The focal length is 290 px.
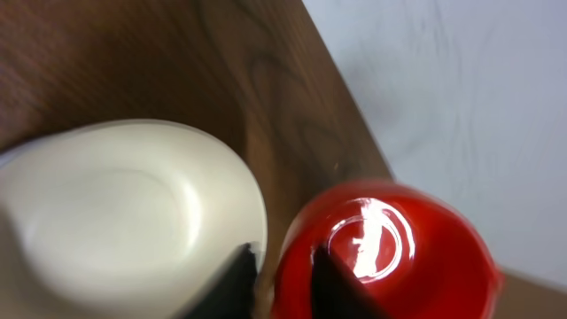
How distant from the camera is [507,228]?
1.778 feet

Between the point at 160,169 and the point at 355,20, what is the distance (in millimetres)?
269

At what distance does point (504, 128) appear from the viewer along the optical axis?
1.148 feet

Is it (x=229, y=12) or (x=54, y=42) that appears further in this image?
(x=229, y=12)

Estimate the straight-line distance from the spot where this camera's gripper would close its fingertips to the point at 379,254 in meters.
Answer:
0.036

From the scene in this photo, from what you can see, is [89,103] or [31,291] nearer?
[31,291]

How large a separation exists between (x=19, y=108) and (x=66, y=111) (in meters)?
0.025

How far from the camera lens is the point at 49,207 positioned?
16.7 centimetres

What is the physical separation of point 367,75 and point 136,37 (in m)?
0.287

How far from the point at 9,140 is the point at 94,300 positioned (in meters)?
0.118

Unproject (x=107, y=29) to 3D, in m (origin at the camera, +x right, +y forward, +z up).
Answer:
(-0.131, 0.210, 0.096)

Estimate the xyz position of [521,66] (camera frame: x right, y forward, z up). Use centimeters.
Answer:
(23.0, 27.7, 9.2)

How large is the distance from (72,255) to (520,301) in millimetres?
892

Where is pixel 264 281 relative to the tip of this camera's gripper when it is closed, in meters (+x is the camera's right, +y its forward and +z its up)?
(-0.026, 0.275, -0.122)

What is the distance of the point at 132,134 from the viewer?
0.143 m

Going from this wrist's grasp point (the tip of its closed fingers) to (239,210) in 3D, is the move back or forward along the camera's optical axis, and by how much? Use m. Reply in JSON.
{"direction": "forward", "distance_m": 0.114}

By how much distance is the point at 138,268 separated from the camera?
213 millimetres

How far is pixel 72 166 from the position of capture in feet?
0.547

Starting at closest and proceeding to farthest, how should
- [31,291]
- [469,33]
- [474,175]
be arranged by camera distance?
[31,291] → [469,33] → [474,175]

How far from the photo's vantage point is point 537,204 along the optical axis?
0.440 m

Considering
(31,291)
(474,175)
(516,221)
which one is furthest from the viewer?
(516,221)

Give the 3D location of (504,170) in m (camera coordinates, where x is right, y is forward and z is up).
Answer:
(0.318, 0.414, -0.015)

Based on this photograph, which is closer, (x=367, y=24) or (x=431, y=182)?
(x=367, y=24)

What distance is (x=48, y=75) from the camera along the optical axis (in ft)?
0.626

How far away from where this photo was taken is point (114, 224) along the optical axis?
0.649 ft

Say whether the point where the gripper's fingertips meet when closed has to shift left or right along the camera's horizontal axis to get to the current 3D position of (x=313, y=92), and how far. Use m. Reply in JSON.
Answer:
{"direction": "right", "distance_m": 0.037}

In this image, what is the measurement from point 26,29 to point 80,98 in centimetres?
4.8
